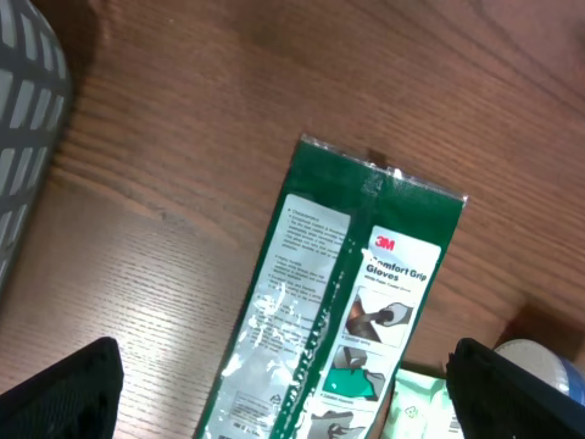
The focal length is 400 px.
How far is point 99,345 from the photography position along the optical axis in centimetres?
8.6

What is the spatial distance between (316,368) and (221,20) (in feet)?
0.869

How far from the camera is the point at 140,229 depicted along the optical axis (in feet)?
0.943

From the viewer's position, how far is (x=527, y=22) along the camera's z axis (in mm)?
308

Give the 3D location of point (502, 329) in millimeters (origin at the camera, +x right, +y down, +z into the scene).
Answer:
(182, 96, 345)

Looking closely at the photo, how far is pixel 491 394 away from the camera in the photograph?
7.8 centimetres

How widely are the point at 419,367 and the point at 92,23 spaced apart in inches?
14.31

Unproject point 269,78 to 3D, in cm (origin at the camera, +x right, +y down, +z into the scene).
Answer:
(-1.7, -10.2, 28.6)

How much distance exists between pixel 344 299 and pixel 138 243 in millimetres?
159

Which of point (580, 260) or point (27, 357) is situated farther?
point (580, 260)

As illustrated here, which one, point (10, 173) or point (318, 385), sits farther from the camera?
point (318, 385)

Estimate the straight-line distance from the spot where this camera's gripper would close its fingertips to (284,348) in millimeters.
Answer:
216

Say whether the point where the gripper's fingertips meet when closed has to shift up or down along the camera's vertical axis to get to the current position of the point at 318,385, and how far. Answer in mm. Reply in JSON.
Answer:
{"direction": "down", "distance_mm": 95}

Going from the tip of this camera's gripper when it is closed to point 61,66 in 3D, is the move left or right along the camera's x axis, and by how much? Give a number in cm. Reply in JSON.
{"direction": "left", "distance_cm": 12.7}

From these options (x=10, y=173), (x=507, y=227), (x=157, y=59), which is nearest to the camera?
(x=10, y=173)

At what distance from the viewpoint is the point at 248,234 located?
30.0 cm

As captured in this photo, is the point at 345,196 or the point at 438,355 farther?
the point at 438,355

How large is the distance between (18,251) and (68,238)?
34mm

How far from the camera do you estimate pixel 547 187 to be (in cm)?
33.1

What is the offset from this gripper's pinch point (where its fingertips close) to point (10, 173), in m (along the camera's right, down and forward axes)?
(-0.135, -0.056, 0.094)

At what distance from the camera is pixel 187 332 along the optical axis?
0.304 m

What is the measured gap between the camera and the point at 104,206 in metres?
0.281

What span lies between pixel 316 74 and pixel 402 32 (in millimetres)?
73

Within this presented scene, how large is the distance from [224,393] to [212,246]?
0.115 metres

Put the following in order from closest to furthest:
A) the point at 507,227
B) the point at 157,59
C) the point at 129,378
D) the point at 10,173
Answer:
the point at 10,173, the point at 157,59, the point at 129,378, the point at 507,227

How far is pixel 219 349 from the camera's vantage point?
0.310m

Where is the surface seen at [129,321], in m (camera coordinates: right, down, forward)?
(-0.123, 0.077, 0.296)
